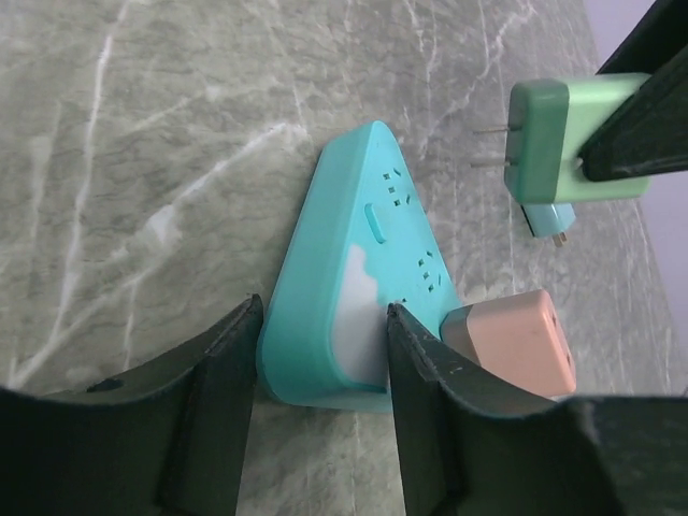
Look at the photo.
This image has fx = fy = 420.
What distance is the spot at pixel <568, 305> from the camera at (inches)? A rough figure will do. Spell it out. fifteen inches
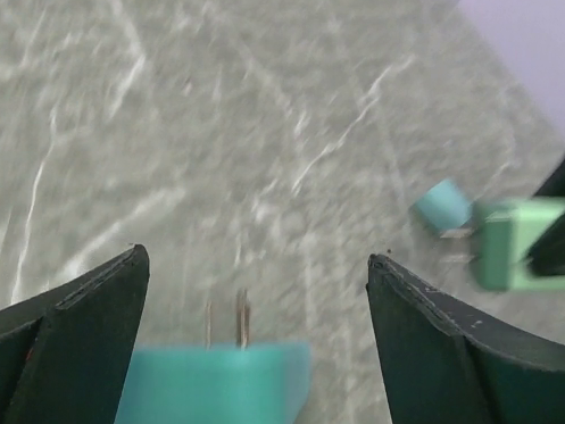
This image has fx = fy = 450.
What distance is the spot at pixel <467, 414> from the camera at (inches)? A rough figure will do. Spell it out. three inches
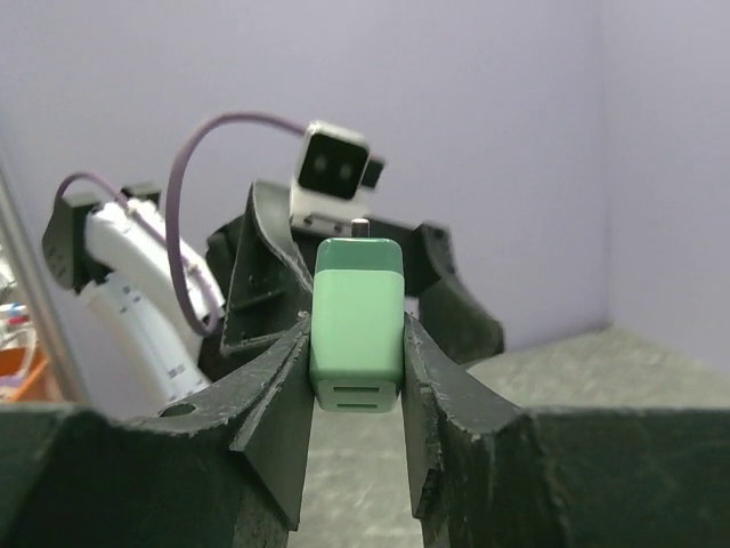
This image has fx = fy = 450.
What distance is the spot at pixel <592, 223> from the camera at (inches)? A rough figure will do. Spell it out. thirty-five inches
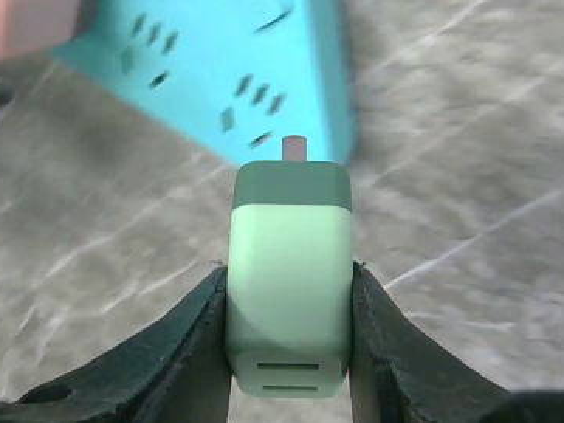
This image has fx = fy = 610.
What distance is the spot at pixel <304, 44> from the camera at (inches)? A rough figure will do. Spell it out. seven inches
